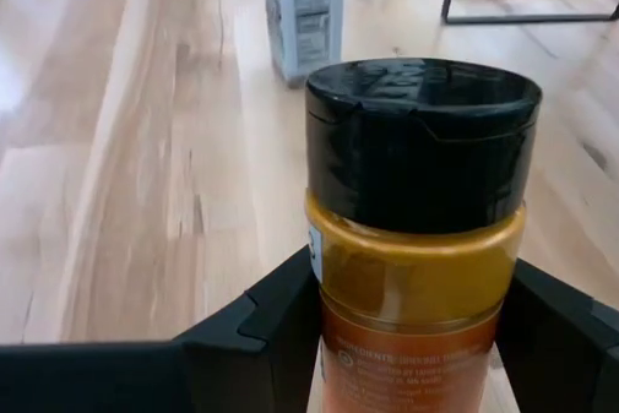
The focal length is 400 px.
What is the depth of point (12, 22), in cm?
30.9
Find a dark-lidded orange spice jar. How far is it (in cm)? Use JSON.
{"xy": [421, 123], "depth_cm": 5.8}
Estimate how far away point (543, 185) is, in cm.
24.7
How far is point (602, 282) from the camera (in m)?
0.20
